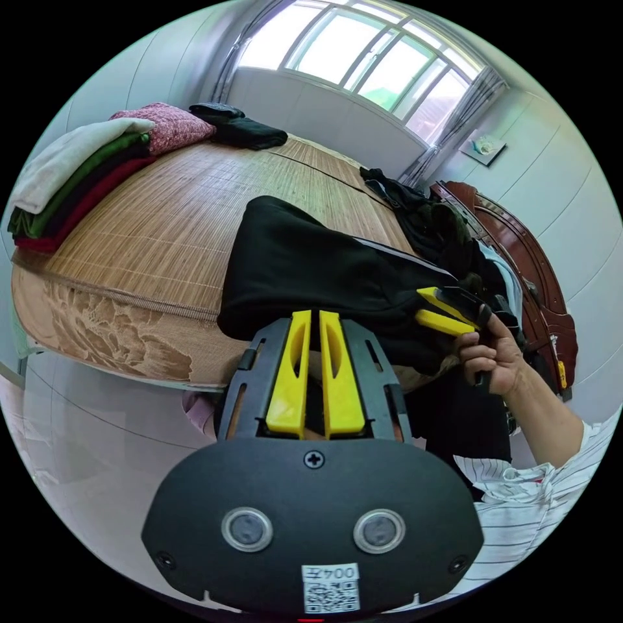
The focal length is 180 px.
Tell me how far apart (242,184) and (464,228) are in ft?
3.917

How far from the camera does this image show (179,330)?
0.868ft

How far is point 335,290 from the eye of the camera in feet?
1.166

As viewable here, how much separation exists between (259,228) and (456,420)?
2.512ft

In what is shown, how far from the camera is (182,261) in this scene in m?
0.295

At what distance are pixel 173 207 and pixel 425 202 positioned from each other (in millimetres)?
1519

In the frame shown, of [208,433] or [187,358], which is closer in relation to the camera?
[187,358]

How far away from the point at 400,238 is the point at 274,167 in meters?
0.728

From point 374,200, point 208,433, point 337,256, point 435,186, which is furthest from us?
point 435,186

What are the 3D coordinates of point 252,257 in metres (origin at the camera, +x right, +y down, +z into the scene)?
(-0.100, -0.098, 0.273)

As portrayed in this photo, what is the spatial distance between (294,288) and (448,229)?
114.2 centimetres

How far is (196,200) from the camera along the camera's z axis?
1.268ft

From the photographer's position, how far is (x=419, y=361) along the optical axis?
386mm

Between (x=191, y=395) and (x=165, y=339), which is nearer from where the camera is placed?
(x=165, y=339)

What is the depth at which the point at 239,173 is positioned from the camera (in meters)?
0.542

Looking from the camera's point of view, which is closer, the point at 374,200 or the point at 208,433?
the point at 208,433

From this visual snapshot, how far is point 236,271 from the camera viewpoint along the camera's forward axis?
26.2cm

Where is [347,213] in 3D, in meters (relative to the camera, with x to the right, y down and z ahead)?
(0.141, -0.452, 0.707)

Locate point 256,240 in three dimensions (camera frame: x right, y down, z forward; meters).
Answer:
(-0.101, -0.135, 0.289)

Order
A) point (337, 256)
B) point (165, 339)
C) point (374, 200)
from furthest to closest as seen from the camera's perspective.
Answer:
point (374, 200)
point (337, 256)
point (165, 339)

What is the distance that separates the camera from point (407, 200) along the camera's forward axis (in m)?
1.044

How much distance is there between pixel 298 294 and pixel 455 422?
63.4 centimetres

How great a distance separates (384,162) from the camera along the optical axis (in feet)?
7.552
